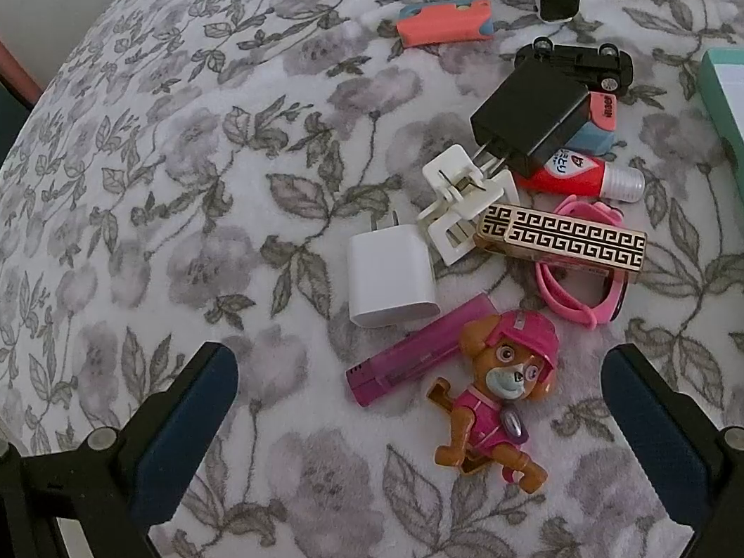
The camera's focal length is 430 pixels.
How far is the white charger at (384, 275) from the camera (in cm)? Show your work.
Physical size ≈ 4.0 cm
Edges: (349, 282), (432, 267)
Size in pixels = sqrt((432 - 349)^2 + (282 - 267)^2) = 84 px
Distance = focal length * physical size / size in pixels = 430 * 4.0 / 84 = 20.5 cm
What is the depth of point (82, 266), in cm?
28.6
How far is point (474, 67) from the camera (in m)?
0.28
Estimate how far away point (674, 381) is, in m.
0.17
